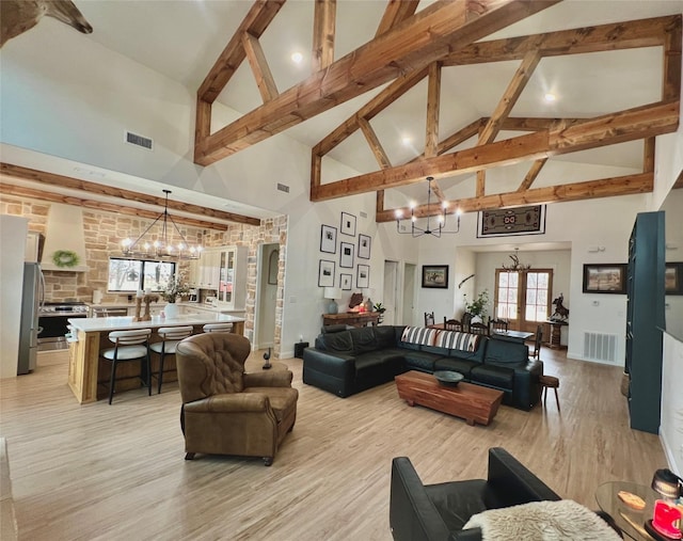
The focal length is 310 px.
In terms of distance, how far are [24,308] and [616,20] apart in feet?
27.8

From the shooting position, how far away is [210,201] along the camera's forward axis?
5379 millimetres

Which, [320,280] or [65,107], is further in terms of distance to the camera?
[320,280]

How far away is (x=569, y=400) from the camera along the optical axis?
4484 mm

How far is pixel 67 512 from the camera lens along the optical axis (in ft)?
6.73

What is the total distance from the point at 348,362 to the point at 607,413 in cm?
342

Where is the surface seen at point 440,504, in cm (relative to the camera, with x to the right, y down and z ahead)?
(53, 125, 167)

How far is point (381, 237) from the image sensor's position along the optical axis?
337 inches

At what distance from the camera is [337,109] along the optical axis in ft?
18.8

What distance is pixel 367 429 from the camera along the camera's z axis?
338 cm

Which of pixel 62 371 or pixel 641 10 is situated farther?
pixel 62 371

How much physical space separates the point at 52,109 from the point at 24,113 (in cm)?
27

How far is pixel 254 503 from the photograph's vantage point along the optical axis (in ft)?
7.25

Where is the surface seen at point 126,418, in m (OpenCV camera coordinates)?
(-2.34, 1.61, 3.41)

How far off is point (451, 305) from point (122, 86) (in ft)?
28.6

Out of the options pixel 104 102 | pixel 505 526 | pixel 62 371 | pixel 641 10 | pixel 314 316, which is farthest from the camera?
pixel 314 316

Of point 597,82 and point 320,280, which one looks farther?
point 320,280

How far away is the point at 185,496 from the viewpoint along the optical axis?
7.36ft

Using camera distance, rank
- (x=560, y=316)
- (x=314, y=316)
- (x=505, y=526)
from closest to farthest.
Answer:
(x=505, y=526) → (x=314, y=316) → (x=560, y=316)

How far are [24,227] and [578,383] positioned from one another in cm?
904

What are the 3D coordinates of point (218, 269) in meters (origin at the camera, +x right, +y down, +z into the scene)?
(-2.89, -0.02, 7.33)

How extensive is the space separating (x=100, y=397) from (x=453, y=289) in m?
8.23

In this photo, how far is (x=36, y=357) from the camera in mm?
5098
